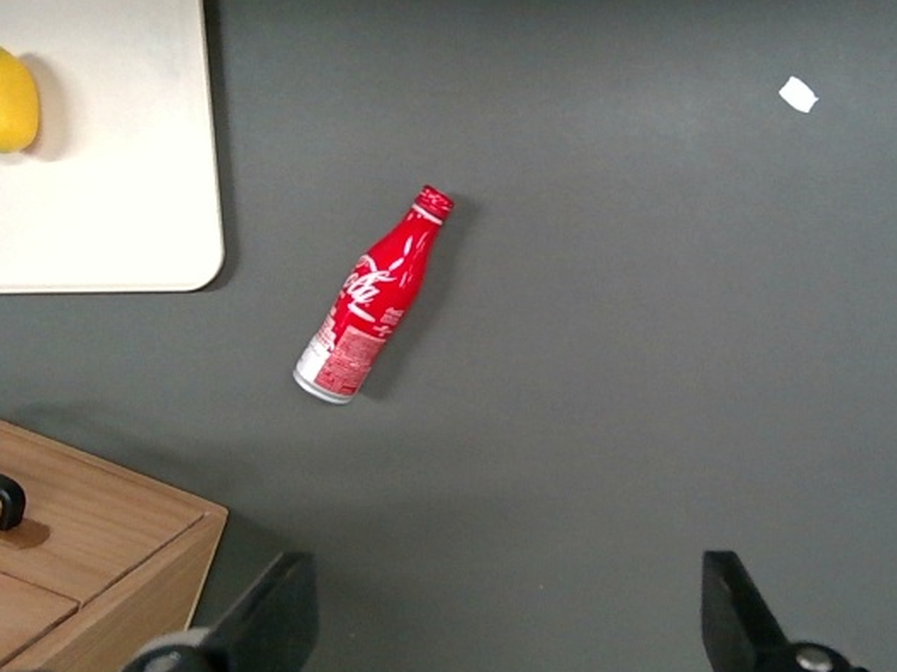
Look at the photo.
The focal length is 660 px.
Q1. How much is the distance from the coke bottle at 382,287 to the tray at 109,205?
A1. roughly 25.5 centimetres

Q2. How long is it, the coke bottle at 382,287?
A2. Approximately 18.5 centimetres.

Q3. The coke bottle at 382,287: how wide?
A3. Just about 5.2 centimetres.

